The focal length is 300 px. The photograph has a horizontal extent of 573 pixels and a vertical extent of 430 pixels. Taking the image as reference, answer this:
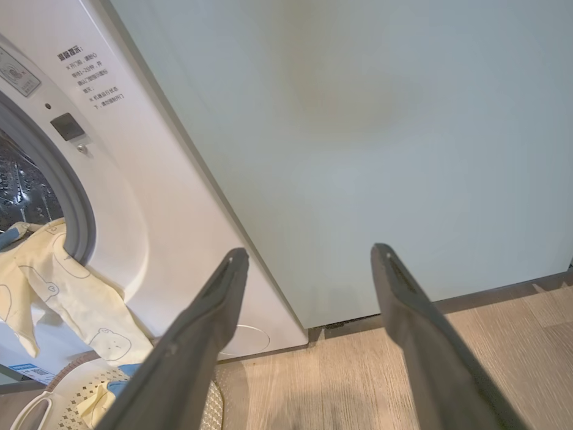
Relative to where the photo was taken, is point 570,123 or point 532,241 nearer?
point 570,123

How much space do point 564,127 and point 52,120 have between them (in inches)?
19.51

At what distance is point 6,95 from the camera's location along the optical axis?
0.887ft

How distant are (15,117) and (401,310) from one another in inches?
14.50

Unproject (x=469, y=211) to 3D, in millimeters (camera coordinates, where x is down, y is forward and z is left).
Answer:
(-4, 334, -218)

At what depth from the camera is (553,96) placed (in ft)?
0.817

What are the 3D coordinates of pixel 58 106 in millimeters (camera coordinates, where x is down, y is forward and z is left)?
(-97, 276, 205)

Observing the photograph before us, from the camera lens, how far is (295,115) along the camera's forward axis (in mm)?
261

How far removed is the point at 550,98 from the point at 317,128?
0.220 m

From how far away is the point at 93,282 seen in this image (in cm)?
41.6

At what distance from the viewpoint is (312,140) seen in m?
0.277

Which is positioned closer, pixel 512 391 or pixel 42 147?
pixel 42 147

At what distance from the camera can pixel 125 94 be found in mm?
252

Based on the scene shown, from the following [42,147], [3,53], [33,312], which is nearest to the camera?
[3,53]

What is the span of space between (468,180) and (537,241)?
6.76 inches

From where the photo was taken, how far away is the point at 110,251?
39.8 cm

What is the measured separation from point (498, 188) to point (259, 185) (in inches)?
10.47

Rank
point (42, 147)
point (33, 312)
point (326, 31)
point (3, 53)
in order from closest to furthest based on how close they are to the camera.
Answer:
point (326, 31) → point (3, 53) → point (42, 147) → point (33, 312)

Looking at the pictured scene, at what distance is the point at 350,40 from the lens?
224mm

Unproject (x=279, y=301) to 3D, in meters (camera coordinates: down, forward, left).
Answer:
(0.129, 0.441, 0.009)

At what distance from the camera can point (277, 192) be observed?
1.031ft

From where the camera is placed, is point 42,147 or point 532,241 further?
point 532,241

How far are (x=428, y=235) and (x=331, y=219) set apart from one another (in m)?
0.129
